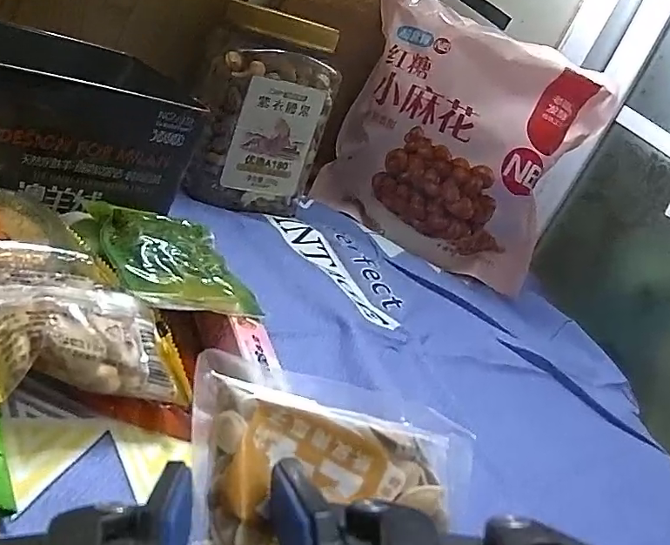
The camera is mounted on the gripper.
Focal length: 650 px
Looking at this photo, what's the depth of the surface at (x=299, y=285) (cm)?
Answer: 39.6 cm.
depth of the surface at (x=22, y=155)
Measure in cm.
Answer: 28.6 cm.
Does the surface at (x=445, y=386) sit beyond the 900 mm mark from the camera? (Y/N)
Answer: N.
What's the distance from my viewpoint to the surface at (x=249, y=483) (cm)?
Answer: 14.4 cm.
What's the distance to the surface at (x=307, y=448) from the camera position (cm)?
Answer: 15.8 cm.
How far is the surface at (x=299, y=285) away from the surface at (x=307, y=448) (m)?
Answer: 0.241 m.
